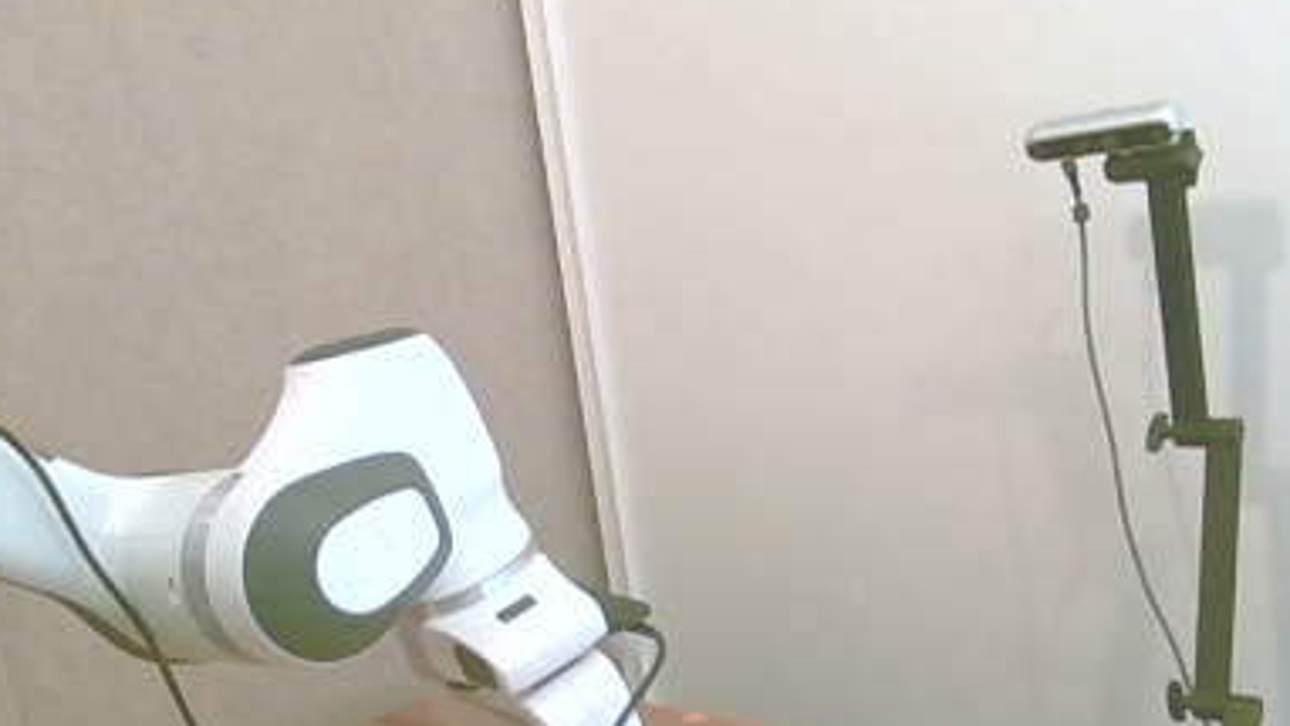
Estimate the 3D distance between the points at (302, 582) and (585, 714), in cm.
15.5
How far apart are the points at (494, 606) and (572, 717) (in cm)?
7.1
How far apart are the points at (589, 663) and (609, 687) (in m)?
0.02
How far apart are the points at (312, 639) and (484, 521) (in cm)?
11.7
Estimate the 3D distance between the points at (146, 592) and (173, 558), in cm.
3.0
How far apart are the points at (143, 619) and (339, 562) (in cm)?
12.0
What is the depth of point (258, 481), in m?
0.60
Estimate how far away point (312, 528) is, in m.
0.58
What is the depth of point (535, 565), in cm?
69.7
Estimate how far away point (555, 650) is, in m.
0.65
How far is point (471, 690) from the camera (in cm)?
70.8
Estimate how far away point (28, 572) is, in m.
0.61
